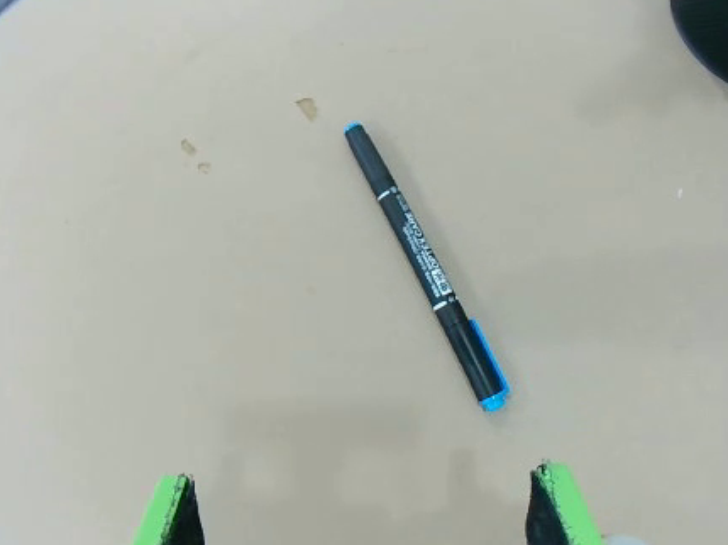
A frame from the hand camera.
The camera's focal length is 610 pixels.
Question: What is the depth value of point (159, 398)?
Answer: 10.0 inches

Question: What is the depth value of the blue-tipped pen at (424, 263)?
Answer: 9.6 inches

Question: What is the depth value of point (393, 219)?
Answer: 9.8 inches

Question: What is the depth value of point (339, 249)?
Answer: 10.1 inches

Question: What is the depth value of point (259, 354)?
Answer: 10.0 inches

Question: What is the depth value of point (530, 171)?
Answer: 10.0 inches

